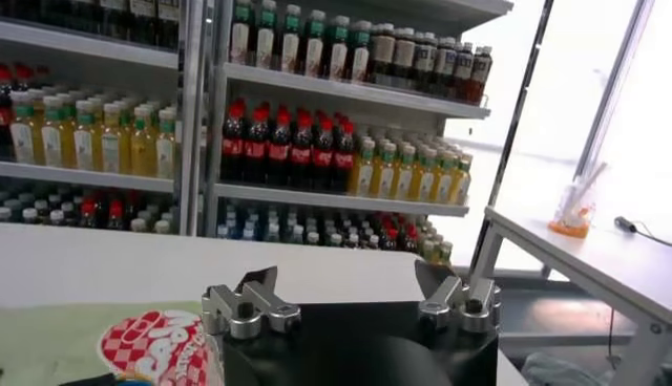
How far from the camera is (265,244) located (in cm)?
59.0

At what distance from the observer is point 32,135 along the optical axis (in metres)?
0.952

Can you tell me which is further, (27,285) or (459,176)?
(459,176)

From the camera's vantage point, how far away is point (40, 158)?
3.200 feet

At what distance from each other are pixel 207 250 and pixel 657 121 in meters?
2.633

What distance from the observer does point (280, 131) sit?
108.8cm

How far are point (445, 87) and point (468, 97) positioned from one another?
9.8 centimetres

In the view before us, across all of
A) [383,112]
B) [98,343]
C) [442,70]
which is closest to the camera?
[98,343]

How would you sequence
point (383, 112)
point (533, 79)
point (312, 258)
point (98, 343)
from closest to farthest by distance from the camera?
point (98, 343)
point (312, 258)
point (383, 112)
point (533, 79)

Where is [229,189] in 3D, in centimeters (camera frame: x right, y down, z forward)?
(-34.2, -1.6, 106.4)

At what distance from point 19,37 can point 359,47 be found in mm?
913

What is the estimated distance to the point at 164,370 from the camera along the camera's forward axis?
0.296 m

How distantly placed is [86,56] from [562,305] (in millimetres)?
2754

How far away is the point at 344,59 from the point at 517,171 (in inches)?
52.46

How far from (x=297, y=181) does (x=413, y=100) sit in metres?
0.463

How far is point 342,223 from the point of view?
52.33 inches

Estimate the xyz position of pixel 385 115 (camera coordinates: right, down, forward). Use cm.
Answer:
(20.0, -33.9, 148.6)

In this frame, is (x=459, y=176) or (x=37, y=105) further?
(x=459, y=176)

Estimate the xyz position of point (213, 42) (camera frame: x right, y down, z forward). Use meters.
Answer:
(-0.341, -0.411, 0.924)

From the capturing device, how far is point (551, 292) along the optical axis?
7.588ft

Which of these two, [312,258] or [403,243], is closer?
[312,258]

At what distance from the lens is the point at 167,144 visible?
1.024 metres

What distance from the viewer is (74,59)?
3.920 feet
